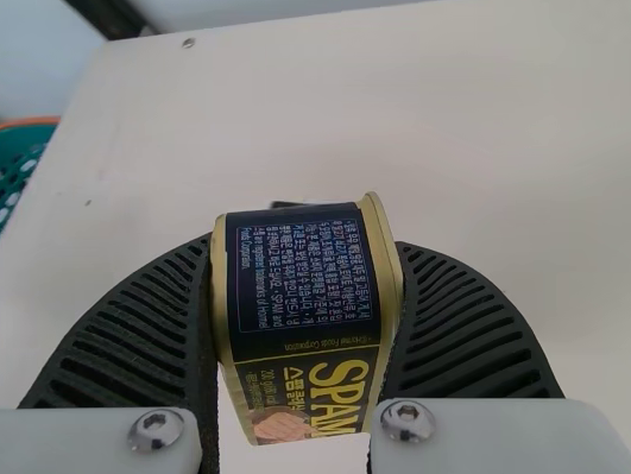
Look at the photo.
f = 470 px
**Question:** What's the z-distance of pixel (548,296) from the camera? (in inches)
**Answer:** about 10.4 inches

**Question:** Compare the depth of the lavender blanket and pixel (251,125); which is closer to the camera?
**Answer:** lavender blanket not visible

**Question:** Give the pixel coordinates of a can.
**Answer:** (307,313)

